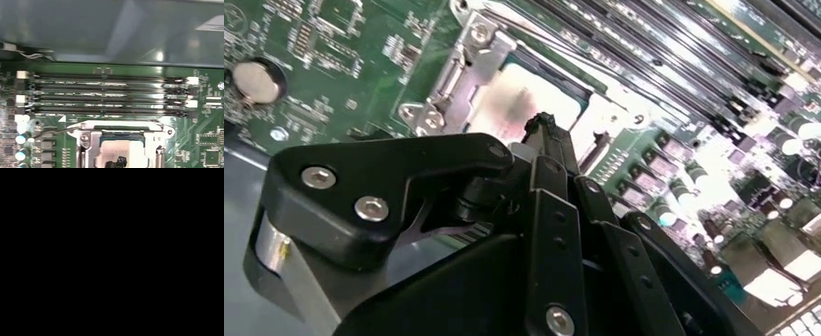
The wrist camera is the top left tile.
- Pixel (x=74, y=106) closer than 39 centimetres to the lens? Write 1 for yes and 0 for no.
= 1
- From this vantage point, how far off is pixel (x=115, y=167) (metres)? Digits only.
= 0.147
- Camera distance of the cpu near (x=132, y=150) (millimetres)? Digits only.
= 176
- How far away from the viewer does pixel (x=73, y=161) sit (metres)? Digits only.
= 0.177
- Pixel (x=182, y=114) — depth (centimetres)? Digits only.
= 17.9
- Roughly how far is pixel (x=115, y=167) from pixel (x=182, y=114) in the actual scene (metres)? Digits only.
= 0.080
